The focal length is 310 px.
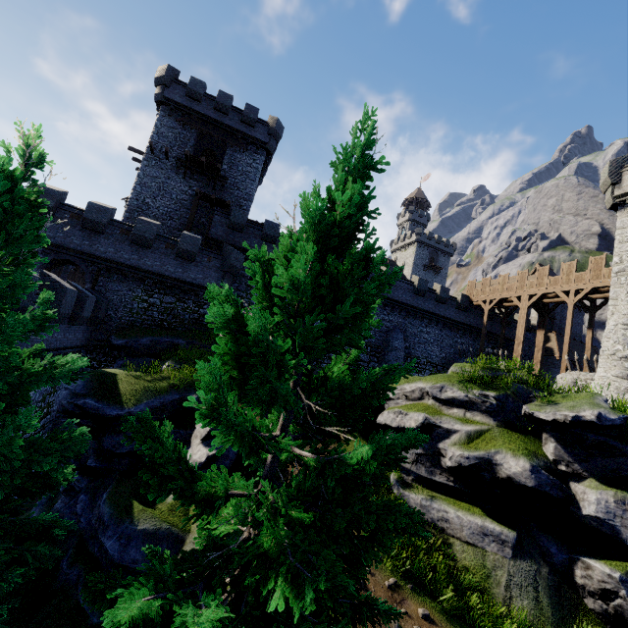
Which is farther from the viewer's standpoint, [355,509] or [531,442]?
[531,442]

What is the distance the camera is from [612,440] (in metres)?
11.0

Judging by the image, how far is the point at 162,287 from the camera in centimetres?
2311

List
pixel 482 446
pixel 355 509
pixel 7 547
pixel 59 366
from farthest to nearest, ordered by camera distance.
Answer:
pixel 482 446, pixel 59 366, pixel 7 547, pixel 355 509

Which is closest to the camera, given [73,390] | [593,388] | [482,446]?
[482,446]

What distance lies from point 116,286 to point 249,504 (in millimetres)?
22655

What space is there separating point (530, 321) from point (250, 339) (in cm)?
4480

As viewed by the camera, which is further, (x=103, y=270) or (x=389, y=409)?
(x=103, y=270)

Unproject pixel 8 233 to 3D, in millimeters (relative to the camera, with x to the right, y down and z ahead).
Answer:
(-5677, -1504, 5832)

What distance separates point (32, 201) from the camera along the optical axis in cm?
637

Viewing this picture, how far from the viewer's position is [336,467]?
3740 millimetres

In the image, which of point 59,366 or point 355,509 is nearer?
point 355,509

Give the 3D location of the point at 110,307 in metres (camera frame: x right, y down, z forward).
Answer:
(-14.20, -0.44, 21.91)

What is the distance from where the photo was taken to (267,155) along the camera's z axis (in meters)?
32.1

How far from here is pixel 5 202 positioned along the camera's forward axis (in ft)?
18.6

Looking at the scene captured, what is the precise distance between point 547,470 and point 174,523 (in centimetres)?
1308

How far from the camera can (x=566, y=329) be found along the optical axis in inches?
1000

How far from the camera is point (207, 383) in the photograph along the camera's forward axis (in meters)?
3.47

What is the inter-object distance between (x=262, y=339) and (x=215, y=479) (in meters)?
2.62

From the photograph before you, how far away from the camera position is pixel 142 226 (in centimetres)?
2200

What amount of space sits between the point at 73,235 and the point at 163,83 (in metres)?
16.7

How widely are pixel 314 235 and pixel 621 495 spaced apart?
13412 mm

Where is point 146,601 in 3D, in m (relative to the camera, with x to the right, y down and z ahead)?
(-1.52, 2.62, 2.85)
